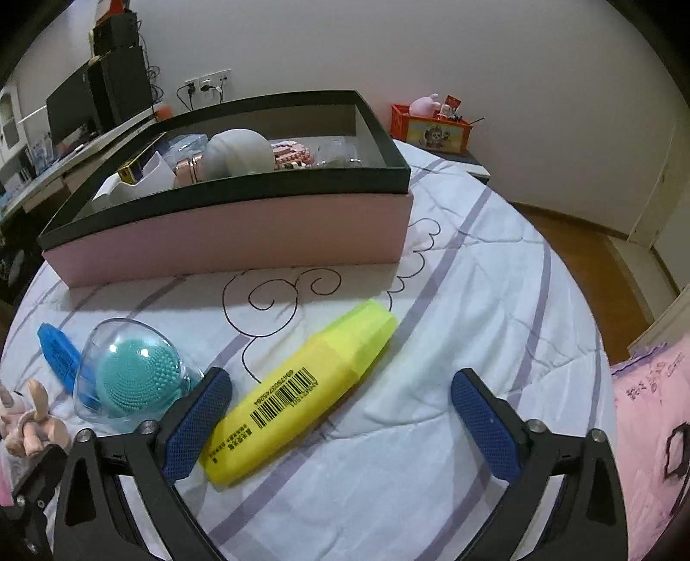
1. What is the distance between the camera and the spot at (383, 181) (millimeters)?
111 mm
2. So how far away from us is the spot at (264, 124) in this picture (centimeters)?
26.3 cm
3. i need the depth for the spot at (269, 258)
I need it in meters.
0.142 m
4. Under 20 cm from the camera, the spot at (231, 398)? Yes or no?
Yes
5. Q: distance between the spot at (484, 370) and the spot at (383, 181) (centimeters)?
9.9 cm
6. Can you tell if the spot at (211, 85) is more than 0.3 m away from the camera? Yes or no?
Yes
